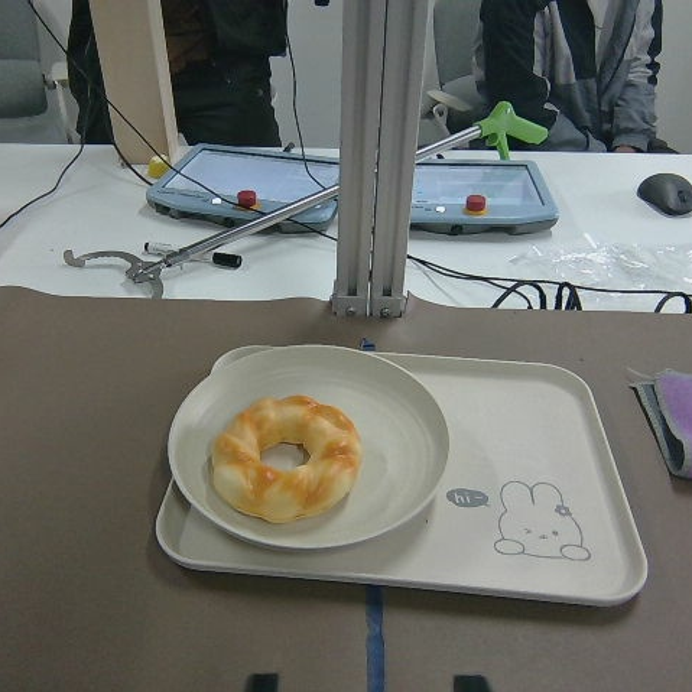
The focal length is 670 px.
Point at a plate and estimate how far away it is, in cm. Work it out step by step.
Position in the image: (398, 418)
Endpoints: (168, 447), (448, 447)
Span in pixels = 448 - 168 = 280 px
Actual span: about 19.5 cm
Depth = focal length * actual span / span in pixels = 670 * 19.5 / 280 = 46.7 cm
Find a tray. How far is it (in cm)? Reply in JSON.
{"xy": [529, 519], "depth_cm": 45.0}
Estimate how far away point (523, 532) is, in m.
0.441
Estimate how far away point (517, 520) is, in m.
0.448
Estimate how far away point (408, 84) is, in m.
0.505
